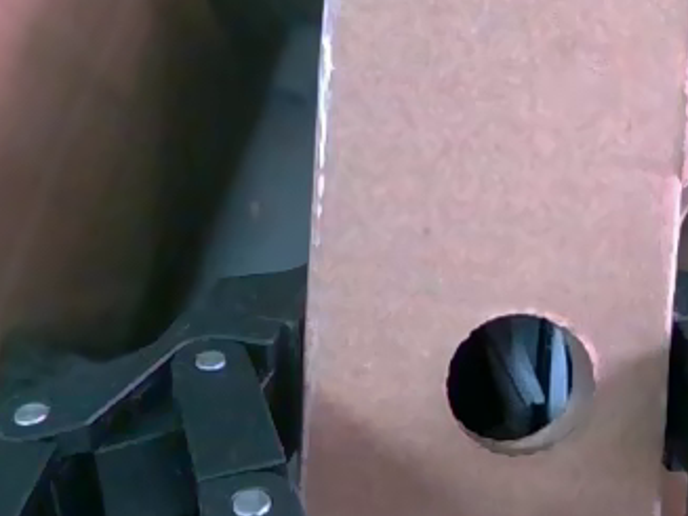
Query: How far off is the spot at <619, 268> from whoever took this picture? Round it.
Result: Around 5 in.
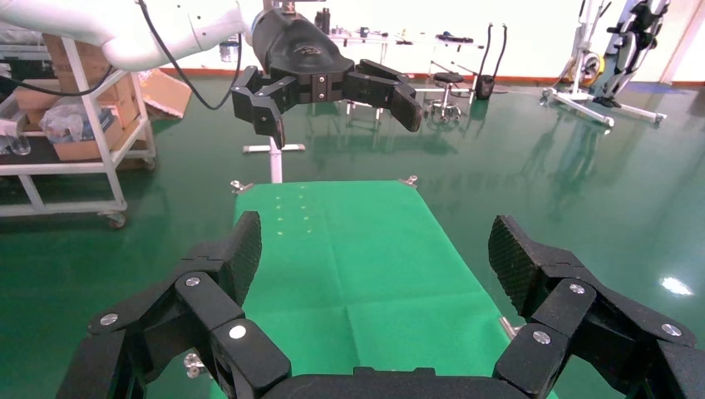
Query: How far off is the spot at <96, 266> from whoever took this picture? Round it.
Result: Around 57 in.
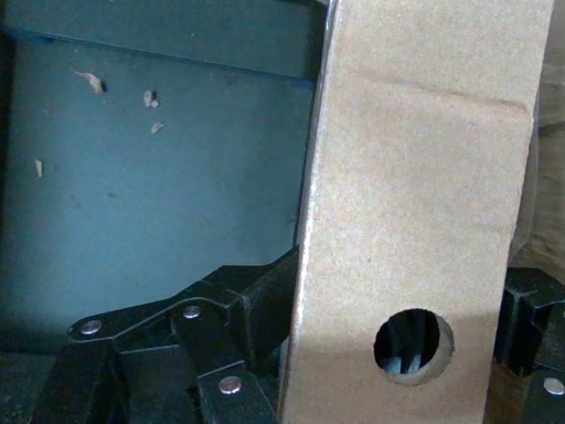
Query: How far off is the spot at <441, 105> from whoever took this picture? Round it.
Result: Around 5 in.
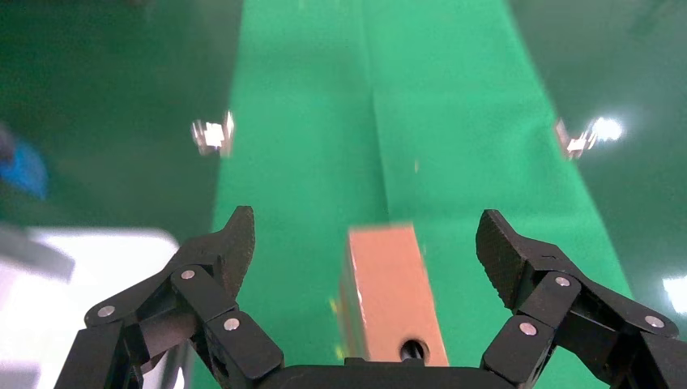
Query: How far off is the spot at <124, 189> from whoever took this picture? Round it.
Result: Around 21 in.
